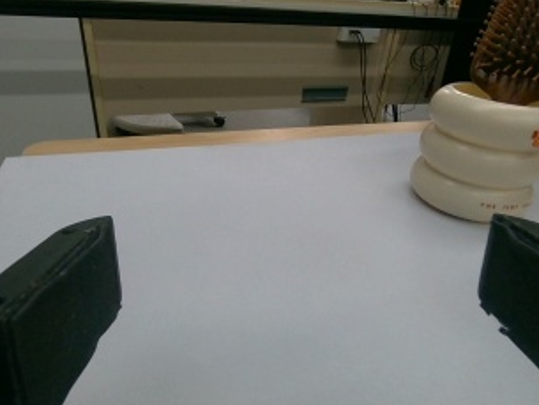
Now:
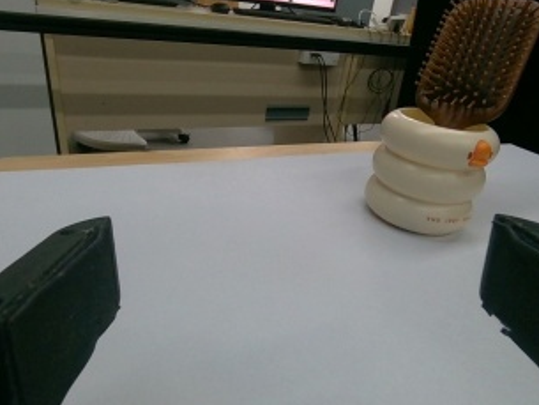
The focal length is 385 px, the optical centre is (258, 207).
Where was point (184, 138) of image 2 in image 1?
[220, 122]
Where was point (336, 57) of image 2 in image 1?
[377, 33]
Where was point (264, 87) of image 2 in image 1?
[300, 67]
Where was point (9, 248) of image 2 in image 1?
[45, 232]
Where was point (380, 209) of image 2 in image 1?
[427, 194]
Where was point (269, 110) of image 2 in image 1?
[305, 91]
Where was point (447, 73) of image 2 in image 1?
[510, 42]
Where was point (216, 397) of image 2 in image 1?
[250, 394]
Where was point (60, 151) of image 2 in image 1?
[100, 134]
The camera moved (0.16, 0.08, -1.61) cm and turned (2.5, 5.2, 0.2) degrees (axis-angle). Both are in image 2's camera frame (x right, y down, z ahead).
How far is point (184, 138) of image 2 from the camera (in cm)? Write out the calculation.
Match in image 1: (220, 122)
Lens distortion: small
Corrected for the turn = (220, 122) rotated by (-2.5, -5.2, -0.2) degrees = (185, 139)
Shift in x = 185 - 184 = 1 px, too small to triangulate
Estimated depth ≈ 220.2 cm
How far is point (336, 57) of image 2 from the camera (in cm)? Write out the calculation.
Match in image 1: (377, 33)
Lens distortion: small
Corrected for the turn = (377, 33) rotated by (-2.5, -5.2, -0.2) degrees = (337, 56)
Shift in x = 337 - 336 = 1 px, too small to triangulate
Estimated depth ≈ 163.1 cm
